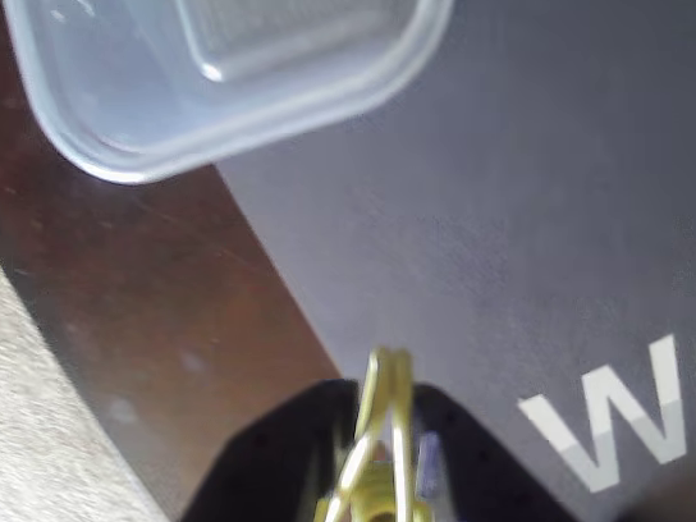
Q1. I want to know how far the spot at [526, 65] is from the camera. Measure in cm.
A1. 14.9

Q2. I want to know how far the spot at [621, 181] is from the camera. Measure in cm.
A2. 15.3

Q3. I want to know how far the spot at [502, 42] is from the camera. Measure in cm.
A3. 14.8

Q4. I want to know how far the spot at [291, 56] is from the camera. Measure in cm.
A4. 16.6

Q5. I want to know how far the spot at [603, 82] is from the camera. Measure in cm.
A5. 14.4

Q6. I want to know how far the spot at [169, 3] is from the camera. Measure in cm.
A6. 17.3

